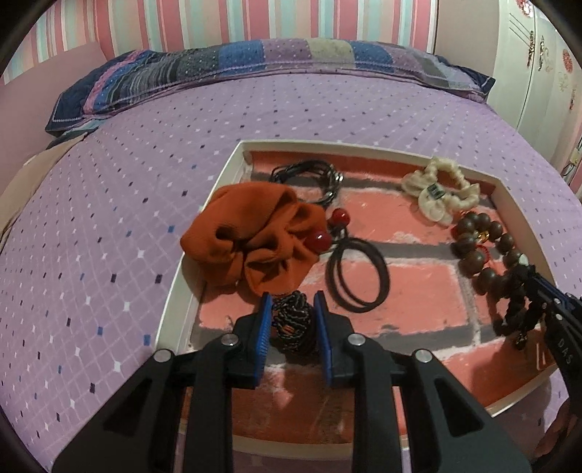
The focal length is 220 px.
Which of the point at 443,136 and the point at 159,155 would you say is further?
the point at 443,136

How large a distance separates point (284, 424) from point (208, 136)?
1.167ft

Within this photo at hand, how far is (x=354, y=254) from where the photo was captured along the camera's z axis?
162 mm

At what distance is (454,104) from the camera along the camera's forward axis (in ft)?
1.705

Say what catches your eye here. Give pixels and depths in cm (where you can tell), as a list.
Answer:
- metal clasp [333,179]: 19.4 cm
- rust-orange fabric scrunchie [255,237]: 11.5 cm
- small black braided cord knot [291,320]

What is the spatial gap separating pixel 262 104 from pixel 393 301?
41.3 centimetres

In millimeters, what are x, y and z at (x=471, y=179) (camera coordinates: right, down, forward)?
(223, -74, 204)

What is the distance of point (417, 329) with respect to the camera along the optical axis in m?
0.125

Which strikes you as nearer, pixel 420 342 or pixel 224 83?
pixel 420 342

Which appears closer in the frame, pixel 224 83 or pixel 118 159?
pixel 118 159

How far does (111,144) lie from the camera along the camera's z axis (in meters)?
0.355

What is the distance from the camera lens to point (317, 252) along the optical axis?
0.152 meters

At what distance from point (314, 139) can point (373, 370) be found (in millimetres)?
276

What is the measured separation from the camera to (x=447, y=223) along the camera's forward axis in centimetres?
17.5

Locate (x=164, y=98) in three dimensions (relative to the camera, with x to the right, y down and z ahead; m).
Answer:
(-0.431, -0.477, 0.564)

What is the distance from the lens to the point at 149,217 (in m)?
0.198

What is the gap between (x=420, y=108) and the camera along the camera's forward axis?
1.358 ft

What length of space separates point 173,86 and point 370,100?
672 millimetres
